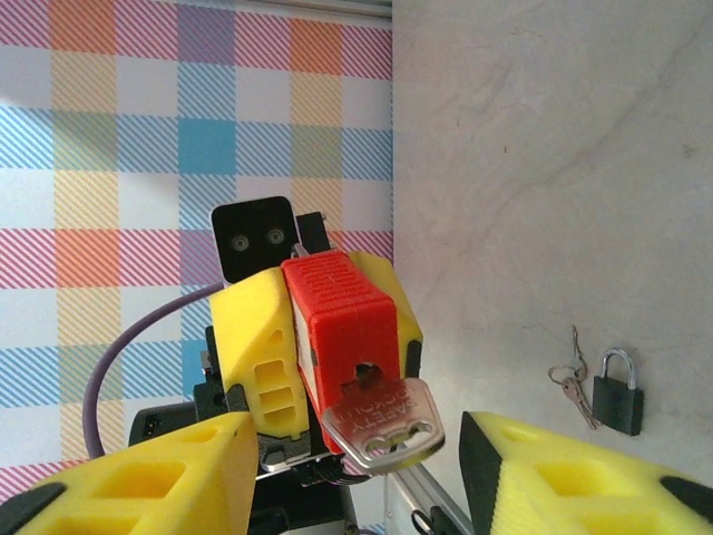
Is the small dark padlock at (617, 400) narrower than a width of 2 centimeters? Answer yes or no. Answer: No
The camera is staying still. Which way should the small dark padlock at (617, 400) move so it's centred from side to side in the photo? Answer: left
